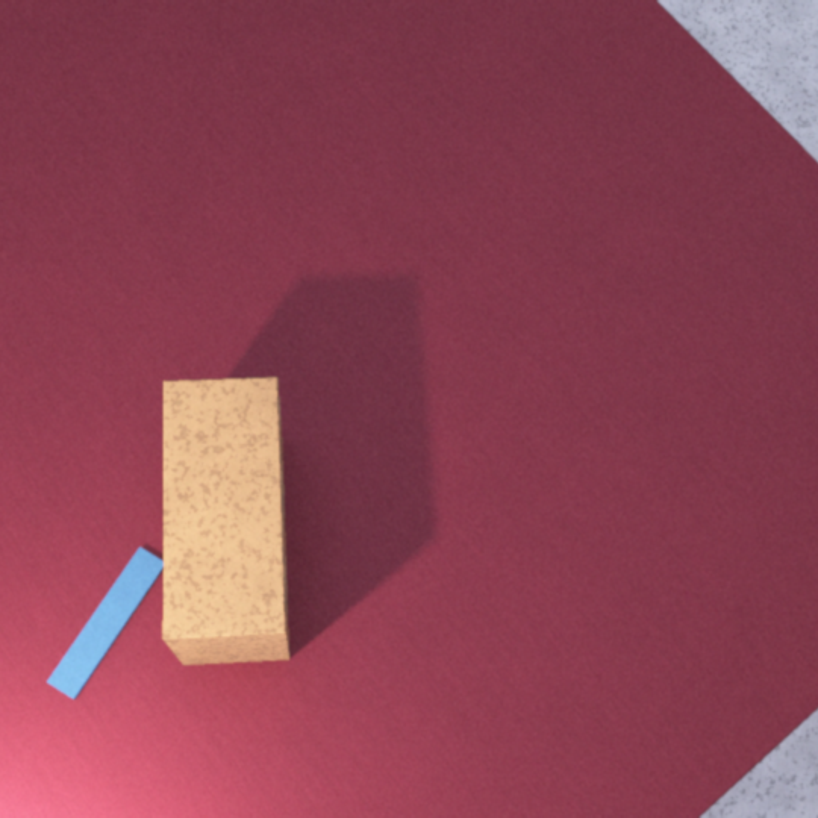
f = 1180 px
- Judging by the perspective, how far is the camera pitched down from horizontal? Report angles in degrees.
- 70°
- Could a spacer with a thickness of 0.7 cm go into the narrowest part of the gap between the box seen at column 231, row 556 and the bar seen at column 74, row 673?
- yes
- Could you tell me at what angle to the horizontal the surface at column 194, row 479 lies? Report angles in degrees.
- 0°
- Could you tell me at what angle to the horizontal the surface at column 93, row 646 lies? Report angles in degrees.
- 0°
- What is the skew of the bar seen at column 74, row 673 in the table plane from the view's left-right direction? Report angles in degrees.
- 60°
